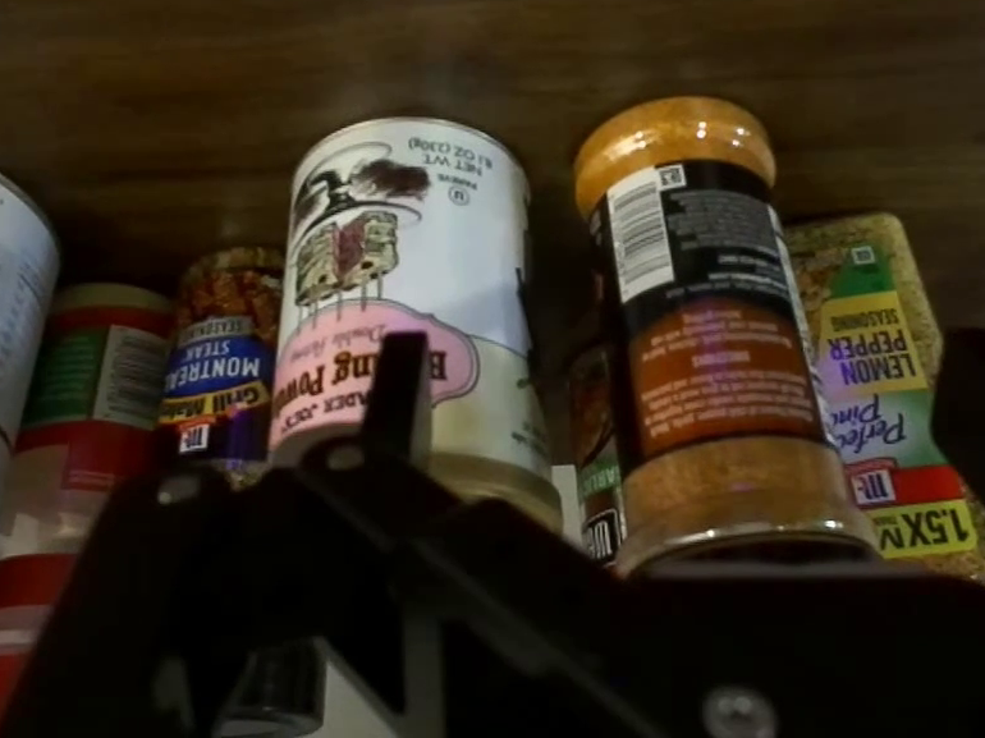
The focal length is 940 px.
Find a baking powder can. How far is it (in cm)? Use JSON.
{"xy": [412, 279], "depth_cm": 21.4}
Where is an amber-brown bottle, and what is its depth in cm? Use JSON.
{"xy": [713, 329], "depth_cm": 20.4}
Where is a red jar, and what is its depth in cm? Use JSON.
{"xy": [99, 394], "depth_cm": 27.0}
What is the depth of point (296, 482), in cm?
11.3
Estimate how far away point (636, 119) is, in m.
0.237
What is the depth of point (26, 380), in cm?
25.0
